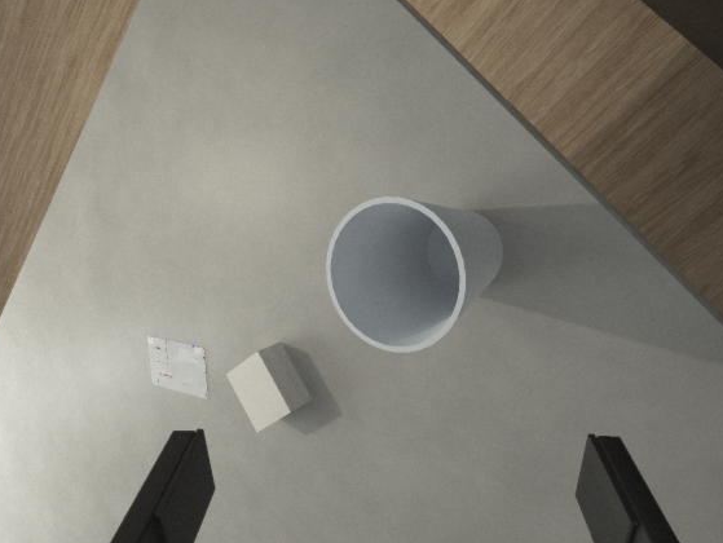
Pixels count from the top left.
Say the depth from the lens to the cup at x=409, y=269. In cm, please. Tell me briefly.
It's about 33.2 centimeters away.
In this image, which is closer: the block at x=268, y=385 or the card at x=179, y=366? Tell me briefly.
That would be the block.
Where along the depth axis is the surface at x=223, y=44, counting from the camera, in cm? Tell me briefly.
Maybe 42.6 centimeters.
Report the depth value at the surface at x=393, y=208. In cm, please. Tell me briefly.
It's roughly 27.3 centimeters from the lens.
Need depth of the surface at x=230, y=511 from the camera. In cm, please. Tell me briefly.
Estimated at 51.6 centimeters.
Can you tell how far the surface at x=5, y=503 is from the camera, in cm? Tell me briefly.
The depth is 79.7 centimeters.
